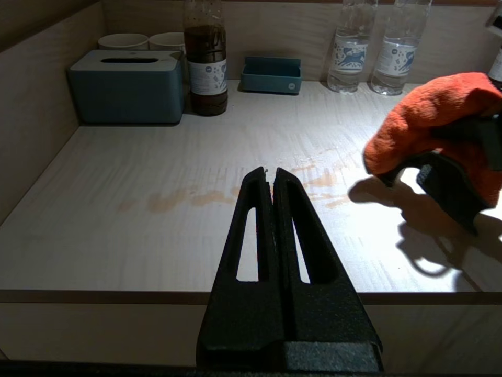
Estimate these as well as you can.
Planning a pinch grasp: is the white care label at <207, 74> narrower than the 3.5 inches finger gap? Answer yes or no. yes
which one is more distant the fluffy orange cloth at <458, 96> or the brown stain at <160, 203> Farther: the brown stain
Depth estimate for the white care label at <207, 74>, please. 21.0 inches or so.
